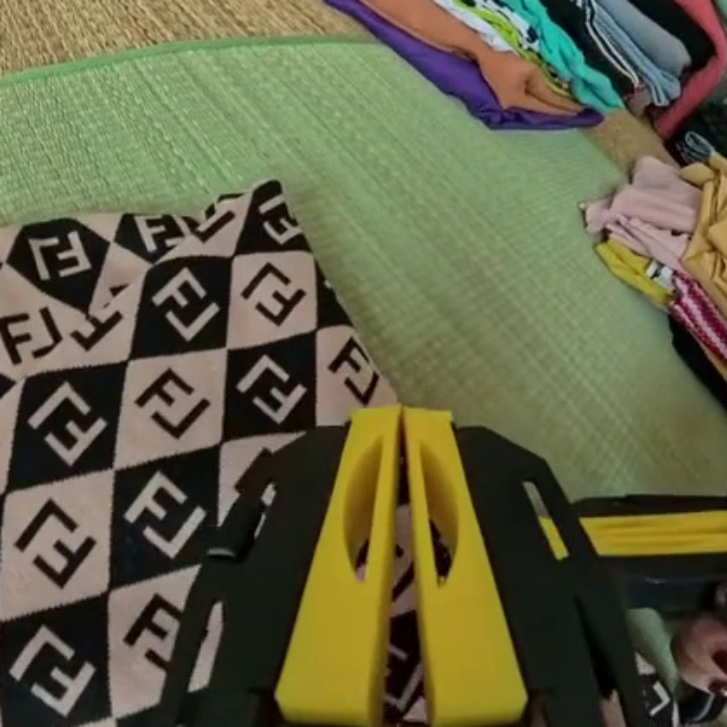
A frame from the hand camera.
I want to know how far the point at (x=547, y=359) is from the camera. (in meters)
0.347 m
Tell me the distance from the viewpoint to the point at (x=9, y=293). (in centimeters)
19.2 cm
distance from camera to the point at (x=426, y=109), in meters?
0.472 m
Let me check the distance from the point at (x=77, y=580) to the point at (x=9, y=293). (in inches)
5.2 in
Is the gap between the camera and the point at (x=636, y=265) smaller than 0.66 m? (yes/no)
yes
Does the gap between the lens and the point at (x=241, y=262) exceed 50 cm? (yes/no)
no
